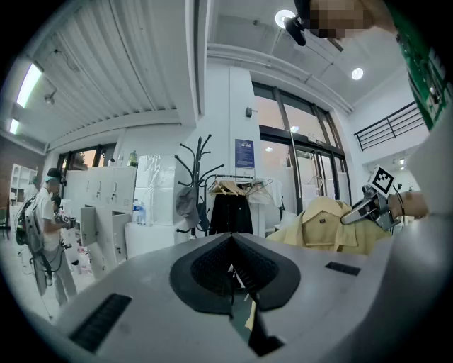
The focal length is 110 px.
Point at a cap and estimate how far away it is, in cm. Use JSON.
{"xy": [186, 198], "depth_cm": 67.0}
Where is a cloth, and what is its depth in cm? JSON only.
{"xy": [231, 215], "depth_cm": 116.9}
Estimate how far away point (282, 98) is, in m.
2.50
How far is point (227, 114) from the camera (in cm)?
164.3
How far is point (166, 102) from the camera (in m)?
1.23
